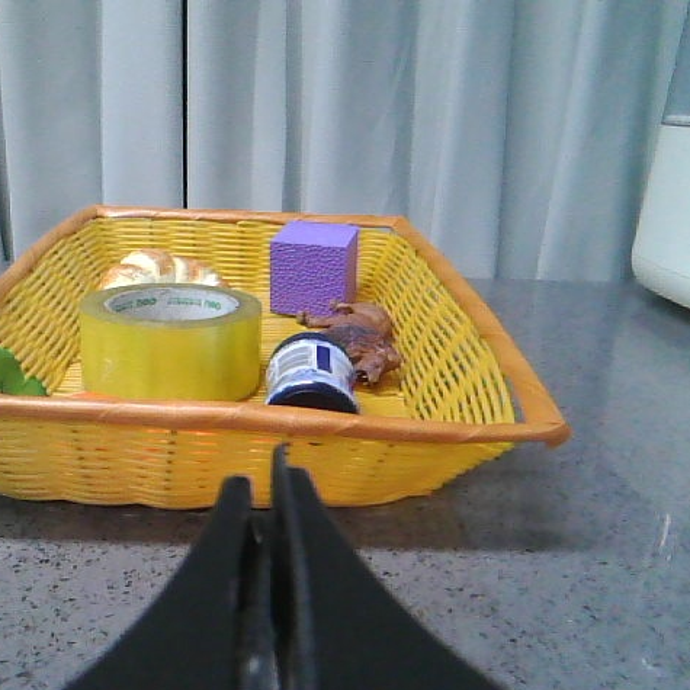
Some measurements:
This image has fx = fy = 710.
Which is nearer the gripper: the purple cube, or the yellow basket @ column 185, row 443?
Given the purple cube and the yellow basket, the closer one to the gripper is the yellow basket.
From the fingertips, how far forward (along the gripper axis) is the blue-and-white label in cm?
In the gripper's forward direction, the gap from the tips to the blue-and-white label measures 21.3 cm.
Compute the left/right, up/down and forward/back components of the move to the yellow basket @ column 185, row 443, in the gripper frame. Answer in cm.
In the tool frame, the offset from the fingertips to the yellow basket @ column 185, row 443 is 3.1 cm to the left, 6.7 cm down and 14.6 cm forward.
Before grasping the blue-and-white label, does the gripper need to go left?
nope
